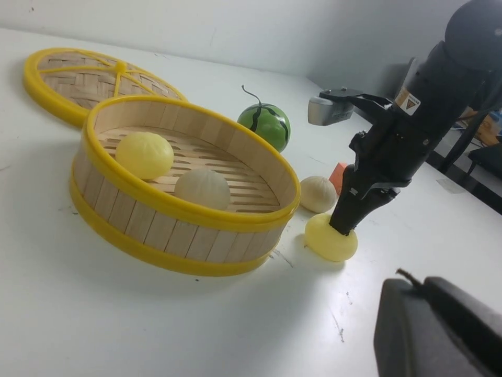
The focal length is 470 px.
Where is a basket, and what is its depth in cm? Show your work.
Location: (191, 239)
Edges: (80, 147), (283, 228)
Span in pixels = sqrt((283 - 80)^2 + (228 - 147)^2) = 219 px
Real span: about 19.9 cm
Depth = focal length * real span / span in pixels = 470 * 19.9 / 219 = 42.7 cm
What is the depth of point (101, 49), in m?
0.791
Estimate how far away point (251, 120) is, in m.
0.628
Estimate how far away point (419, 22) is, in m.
1.381
